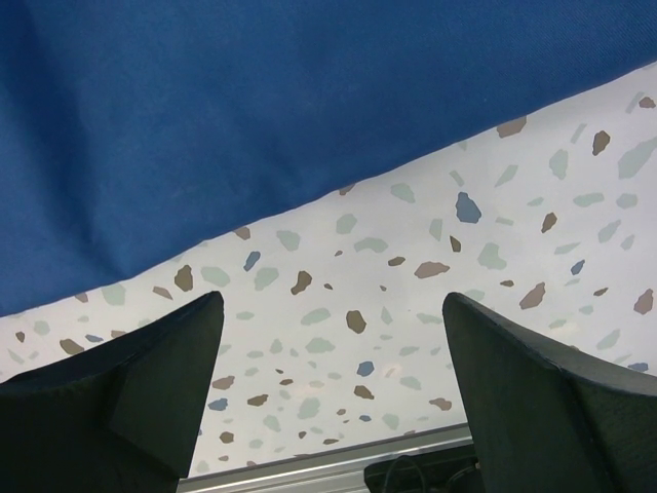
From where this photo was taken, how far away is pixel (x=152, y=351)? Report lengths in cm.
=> About 9.2 centimetres
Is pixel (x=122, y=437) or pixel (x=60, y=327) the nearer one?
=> Pixel (x=122, y=437)
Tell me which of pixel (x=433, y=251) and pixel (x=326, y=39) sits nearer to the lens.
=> Pixel (x=326, y=39)
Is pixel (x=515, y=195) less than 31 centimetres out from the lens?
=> Yes
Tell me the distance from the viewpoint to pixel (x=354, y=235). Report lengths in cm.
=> About 23.5 centimetres
